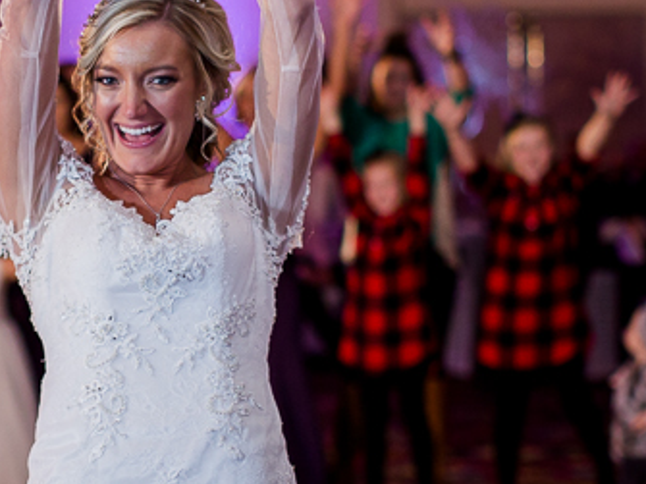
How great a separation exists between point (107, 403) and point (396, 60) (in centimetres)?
409

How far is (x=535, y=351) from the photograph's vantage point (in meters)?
5.08

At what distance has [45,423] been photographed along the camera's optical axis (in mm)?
1864

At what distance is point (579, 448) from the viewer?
6380mm

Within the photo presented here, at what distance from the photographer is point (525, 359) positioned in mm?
5072

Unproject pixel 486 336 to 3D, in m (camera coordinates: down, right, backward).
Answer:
(0.33, 0.56, -5.14)

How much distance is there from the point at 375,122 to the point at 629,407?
1.64 m

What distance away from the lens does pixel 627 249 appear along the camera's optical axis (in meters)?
7.39

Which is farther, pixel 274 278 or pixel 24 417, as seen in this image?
pixel 24 417

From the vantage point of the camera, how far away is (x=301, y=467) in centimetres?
500

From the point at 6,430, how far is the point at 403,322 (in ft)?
4.57

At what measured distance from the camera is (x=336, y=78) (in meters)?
5.28

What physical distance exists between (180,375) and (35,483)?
0.25 meters

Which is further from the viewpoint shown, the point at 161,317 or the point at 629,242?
the point at 629,242

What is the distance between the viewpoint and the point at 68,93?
5508 millimetres

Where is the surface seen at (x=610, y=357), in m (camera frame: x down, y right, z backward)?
(0.61, 1.51, -7.97)

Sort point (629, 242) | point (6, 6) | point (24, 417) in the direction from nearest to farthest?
point (6, 6) → point (24, 417) → point (629, 242)

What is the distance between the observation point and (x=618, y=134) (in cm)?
961

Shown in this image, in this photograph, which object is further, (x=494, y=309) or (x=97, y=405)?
(x=494, y=309)

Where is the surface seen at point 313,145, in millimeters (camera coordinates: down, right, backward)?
(-129, -14, -1965)

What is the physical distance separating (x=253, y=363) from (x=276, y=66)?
0.39 m

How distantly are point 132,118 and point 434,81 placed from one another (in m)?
7.58

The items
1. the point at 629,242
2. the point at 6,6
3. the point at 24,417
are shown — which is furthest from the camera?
the point at 629,242
